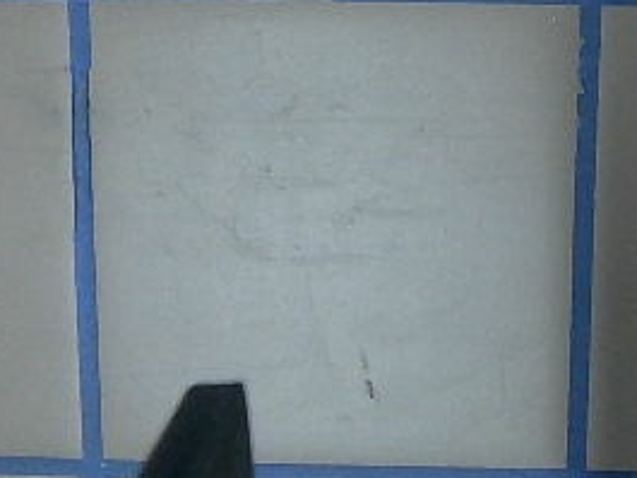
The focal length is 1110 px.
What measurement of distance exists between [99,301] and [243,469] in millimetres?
422

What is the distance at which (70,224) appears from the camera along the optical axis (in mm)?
546

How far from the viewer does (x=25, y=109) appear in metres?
0.539

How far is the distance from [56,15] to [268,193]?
126 millimetres

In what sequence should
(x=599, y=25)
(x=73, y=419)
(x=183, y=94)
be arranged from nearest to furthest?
(x=599, y=25)
(x=183, y=94)
(x=73, y=419)

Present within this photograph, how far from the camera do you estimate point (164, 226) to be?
53.9 centimetres

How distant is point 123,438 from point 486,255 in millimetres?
194

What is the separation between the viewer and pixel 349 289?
0.531 m

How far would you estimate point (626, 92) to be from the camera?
492 millimetres

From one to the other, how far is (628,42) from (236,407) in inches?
15.48

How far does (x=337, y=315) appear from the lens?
21.02 inches

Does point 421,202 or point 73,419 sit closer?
point 421,202

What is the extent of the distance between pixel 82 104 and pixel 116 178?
0.038 m

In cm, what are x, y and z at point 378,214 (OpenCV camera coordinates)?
(2.8, -1.1, 52.2)

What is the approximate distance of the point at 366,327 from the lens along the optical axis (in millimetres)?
533

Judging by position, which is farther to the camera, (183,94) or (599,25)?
(183,94)

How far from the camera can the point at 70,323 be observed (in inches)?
21.85

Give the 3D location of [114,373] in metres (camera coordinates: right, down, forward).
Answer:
(-0.095, 0.062, 0.556)

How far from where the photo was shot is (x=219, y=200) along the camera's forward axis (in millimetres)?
533

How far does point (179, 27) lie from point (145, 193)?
0.259ft

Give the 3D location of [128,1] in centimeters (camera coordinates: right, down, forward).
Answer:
(-8.6, -10.9, 52.2)

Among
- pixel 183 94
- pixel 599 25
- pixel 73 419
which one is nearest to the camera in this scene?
pixel 599 25
